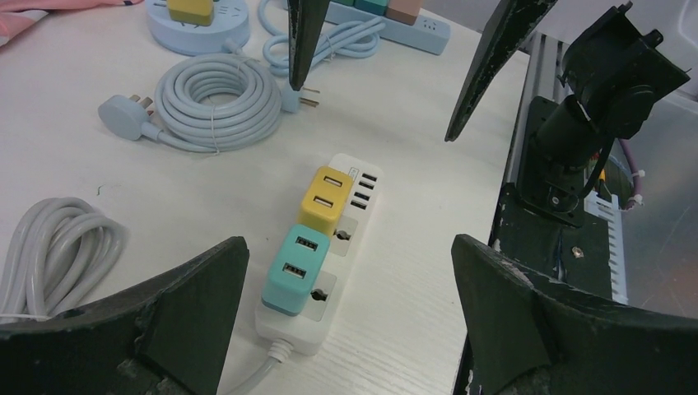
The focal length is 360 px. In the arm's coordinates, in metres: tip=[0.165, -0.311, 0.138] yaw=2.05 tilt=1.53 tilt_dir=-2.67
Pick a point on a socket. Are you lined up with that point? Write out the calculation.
Socket: at (301, 329)
Where the gripper would land if lowered vertically: (325, 320)
Error right in the image ≈ -0.014 m
Error up in the image ≈ -0.006 m
Image right, in the arm's axes = (cos(yaw), sin(yaw)) = (cos(2.05), sin(2.05)) = (-0.461, 0.887)
Image up, in the arm's axes = (-sin(yaw), cos(yaw)) = (-0.887, -0.461)
Move = error right × image right + error up × image up = -0.014 × (-0.461, 0.887) + (-0.006) × (-0.887, -0.461) = (0.012, -0.010) m
Goal = tip + move = (0.165, -0.311) + (0.012, -0.010) = (0.177, -0.321) m
Distance to move = √(0.012² + (-0.010)²) = 0.016 m
Lined up (within 0.02 m)? 0.016 < 0.02, so yes
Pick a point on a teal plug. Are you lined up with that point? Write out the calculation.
Teal plug: at (294, 271)
Where the gripper would land if lowered vertically: (325, 320)
Error right in the image ≈ -0.023 m
Error up in the image ≈ 0.013 m
Image right, in the arm's axes = (cos(yaw), sin(yaw)) = (cos(2.05), sin(2.05)) = (-0.461, 0.887)
Image up, in the arm's axes = (-sin(yaw), cos(yaw)) = (-0.887, -0.461)
Move = error right × image right + error up × image up = -0.023 × (-0.461, 0.887) + 0.013 × (-0.887, -0.461) = (-0.001, -0.026) m
Goal = tip + move = (0.165, -0.311) + (-0.001, -0.026) = (0.164, -0.337) m
Distance to move = √((-0.001)² + (-0.026)²) = 0.026 m
Lined up (within 0.02 m)? 0.026 ≥ 0.02, so no
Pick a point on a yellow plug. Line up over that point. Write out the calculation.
Yellow plug: at (326, 197)
Where the gripper would land if lowered vertically: (325, 320)
Error right in the image ≈ -0.007 m
Error up in the image ≈ 0.062 m
Image right, in the arm's axes = (cos(yaw), sin(yaw)) = (cos(2.05), sin(2.05)) = (-0.461, 0.887)
Image up, in the arm's axes = (-sin(yaw), cos(yaw)) = (-0.887, -0.461)
Move = error right × image right + error up × image up = -0.007 × (-0.461, 0.887) + 0.062 × (-0.887, -0.461) = (-0.052, -0.035) m
Goal = tip + move = (0.165, -0.311) + (-0.052, -0.035) = (0.113, -0.346) m
Distance to move = √((-0.052)² + (-0.035)²) = 0.063 m
Lined up already (within 0.02 m)? 0.063 ≥ 0.02, so no
